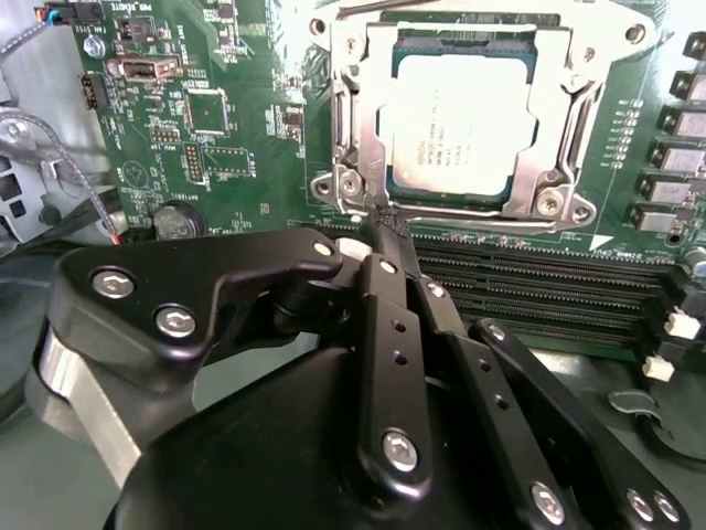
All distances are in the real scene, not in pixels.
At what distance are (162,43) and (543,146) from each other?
13.7cm

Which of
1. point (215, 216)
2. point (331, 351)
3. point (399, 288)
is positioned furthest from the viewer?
point (215, 216)

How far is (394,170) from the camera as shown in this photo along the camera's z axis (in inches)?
5.99

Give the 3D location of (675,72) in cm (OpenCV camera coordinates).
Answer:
(9.4, -5.5, 12.5)

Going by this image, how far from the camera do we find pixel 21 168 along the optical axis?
0.214 meters

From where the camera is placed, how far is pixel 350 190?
16.2cm

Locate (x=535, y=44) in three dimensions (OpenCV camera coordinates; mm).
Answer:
(53, -62, 124)

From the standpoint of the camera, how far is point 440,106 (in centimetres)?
13.7

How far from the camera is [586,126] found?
134 mm

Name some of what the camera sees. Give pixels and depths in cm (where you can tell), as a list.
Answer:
- cpu cover [363, 116]: 14.6 cm
- thin metal rod [386, 6]

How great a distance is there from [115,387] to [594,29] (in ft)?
0.483

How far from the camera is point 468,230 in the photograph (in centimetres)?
16.4

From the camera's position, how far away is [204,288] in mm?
84

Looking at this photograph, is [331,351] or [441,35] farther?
[441,35]

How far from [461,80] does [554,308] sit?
0.312 ft

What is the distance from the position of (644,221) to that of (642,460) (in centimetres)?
8.2

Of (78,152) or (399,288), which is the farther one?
(78,152)

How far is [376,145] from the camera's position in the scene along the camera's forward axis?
0.490 ft
